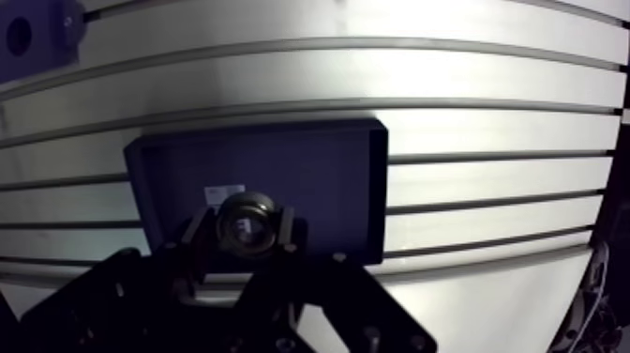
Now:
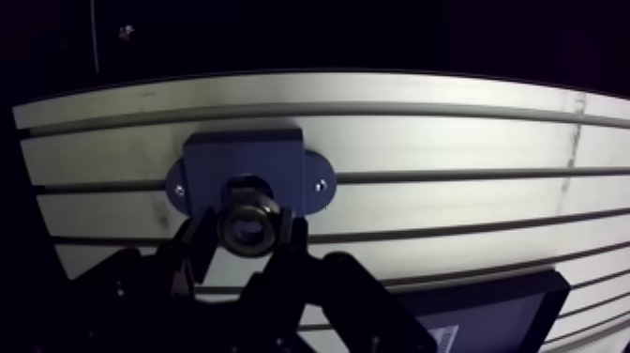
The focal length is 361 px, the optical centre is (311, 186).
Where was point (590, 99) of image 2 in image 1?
out of view
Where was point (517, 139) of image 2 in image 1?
out of view
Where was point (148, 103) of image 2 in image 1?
out of view
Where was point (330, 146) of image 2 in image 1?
out of view
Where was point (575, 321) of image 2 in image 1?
[464, 223]
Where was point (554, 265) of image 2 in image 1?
[373, 113]
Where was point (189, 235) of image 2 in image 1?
on the gripper
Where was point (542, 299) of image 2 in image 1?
[370, 164]
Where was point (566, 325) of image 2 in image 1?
[450, 226]
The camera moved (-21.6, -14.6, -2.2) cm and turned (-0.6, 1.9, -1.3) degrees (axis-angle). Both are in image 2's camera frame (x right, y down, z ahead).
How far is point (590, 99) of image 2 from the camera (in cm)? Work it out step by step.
Match in image 1: out of view, so can't triangulate
Depth by eye ≈ 23.5 cm
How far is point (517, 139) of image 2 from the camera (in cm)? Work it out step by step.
Match in image 1: out of view, so can't triangulate
Depth by eye ≈ 24.8 cm
